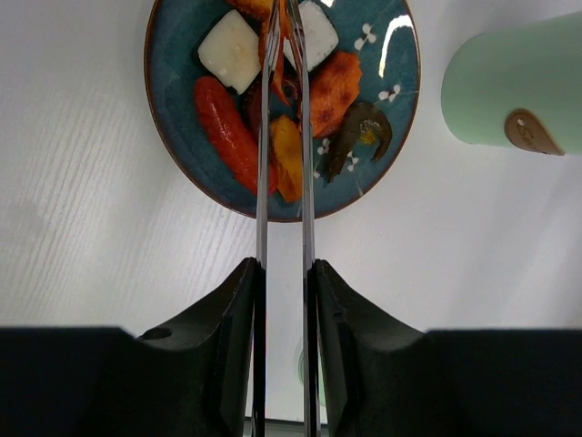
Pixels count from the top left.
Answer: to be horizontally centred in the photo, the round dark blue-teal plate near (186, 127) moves right.
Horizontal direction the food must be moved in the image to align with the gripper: right.
